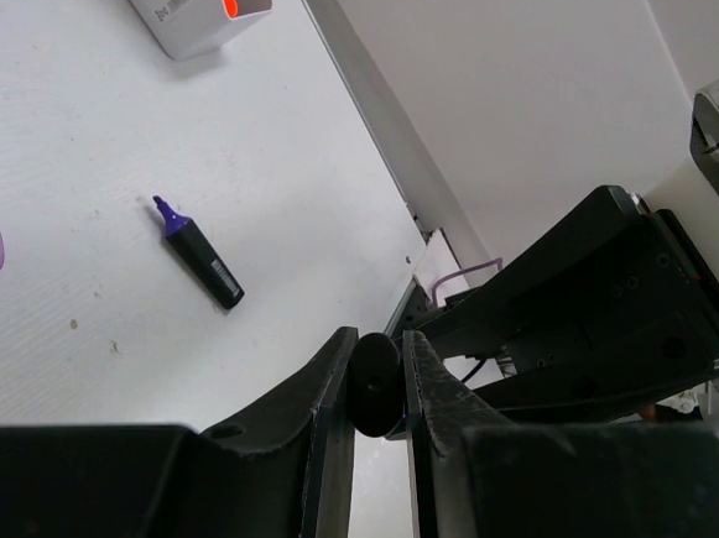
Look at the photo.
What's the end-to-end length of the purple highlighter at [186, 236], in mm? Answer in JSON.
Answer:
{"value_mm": 98}
